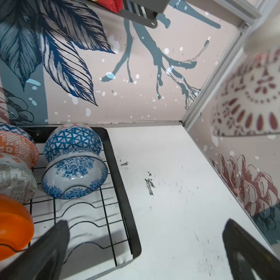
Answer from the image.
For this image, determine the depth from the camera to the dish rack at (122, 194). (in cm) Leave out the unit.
33.2
